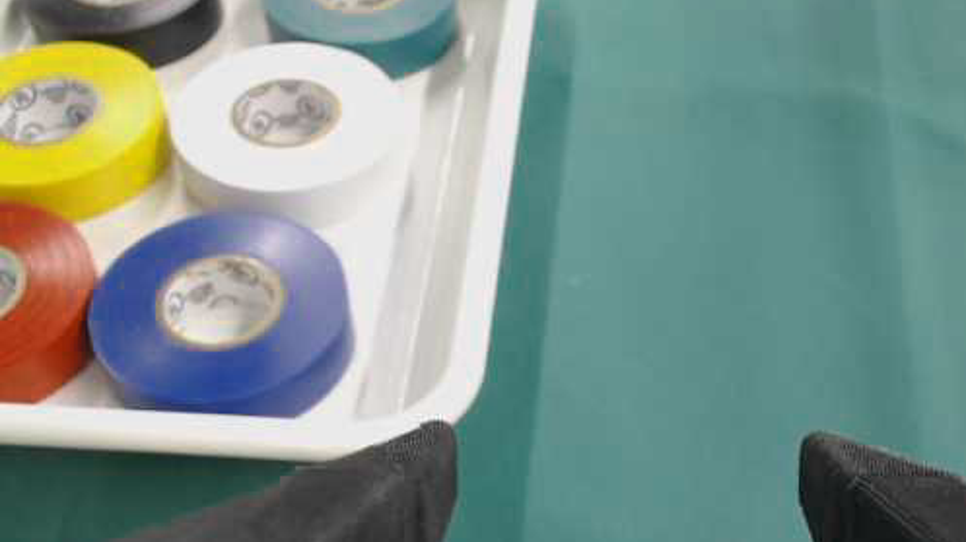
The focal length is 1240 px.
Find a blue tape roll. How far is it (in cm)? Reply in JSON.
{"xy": [222, 315], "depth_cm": 38.3}
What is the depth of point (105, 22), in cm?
45.0
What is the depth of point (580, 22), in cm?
49.6
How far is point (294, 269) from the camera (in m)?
0.376
